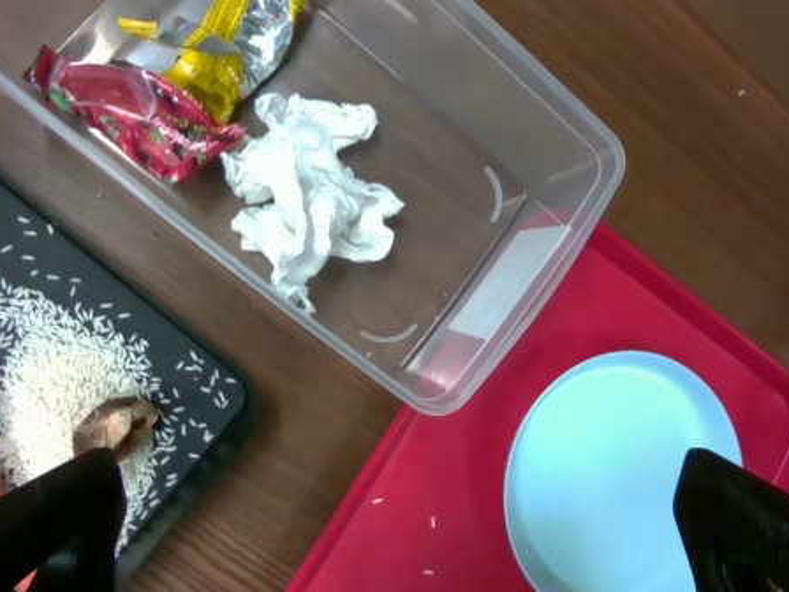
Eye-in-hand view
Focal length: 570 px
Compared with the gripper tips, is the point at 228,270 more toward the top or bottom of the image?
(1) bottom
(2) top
2
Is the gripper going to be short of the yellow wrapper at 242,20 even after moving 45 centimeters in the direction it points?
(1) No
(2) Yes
1
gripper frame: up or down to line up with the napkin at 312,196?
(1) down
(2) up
1
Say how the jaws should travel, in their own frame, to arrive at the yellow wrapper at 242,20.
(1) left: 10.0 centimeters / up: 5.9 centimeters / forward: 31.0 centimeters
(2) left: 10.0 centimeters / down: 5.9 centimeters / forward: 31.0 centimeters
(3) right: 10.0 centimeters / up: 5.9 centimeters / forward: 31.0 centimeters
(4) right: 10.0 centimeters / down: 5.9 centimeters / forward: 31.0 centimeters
1
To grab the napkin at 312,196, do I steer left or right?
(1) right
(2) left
2
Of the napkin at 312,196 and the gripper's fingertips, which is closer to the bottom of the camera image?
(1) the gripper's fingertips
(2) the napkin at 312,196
1
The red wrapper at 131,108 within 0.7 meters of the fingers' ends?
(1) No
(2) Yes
2
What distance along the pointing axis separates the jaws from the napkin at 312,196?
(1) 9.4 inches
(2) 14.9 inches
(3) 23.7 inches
1
